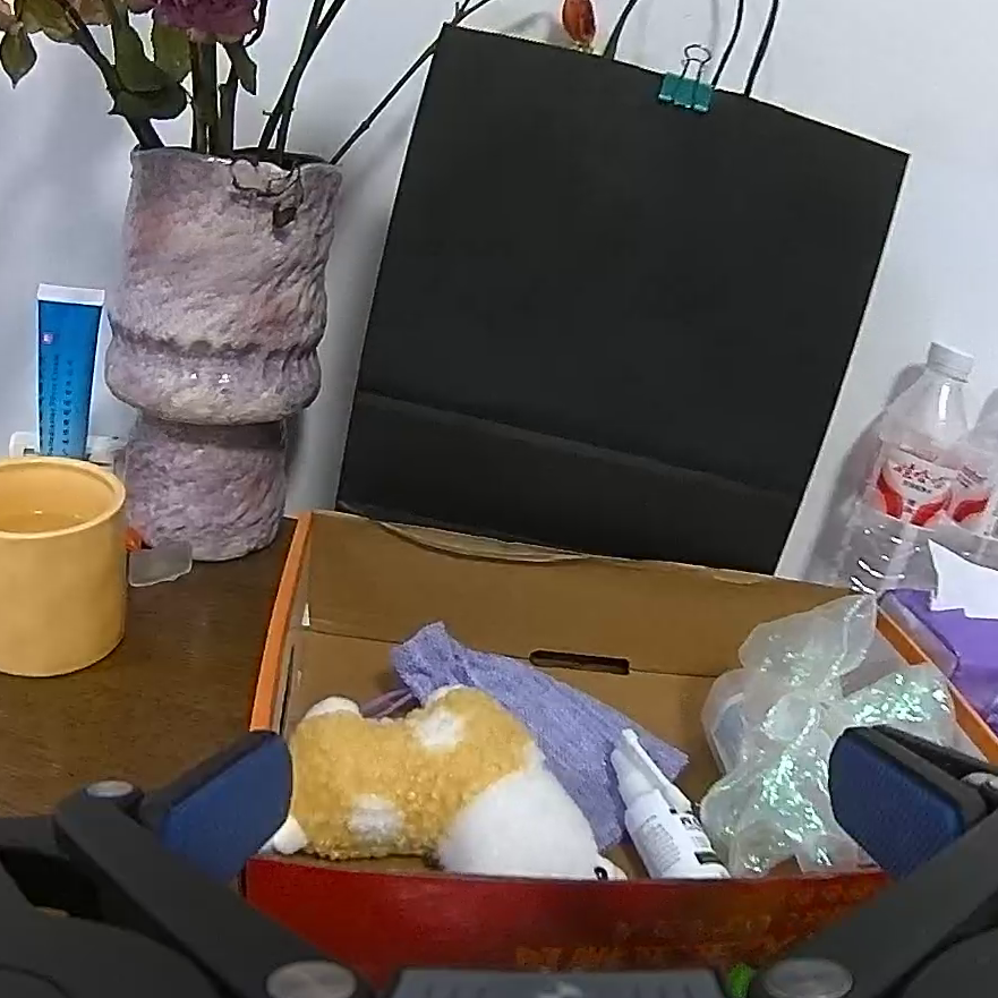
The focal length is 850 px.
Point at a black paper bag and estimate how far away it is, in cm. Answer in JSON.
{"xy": [628, 312], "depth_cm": 42.8}
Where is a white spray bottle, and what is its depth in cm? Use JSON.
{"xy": [662, 816], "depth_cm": 33.9}
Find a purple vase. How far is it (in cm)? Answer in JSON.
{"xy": [220, 357], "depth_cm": 42.7}
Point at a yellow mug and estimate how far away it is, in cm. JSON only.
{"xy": [33, 566], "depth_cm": 32.8}
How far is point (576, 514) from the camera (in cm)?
46.8
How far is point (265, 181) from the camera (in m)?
0.39
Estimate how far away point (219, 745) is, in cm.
35.2
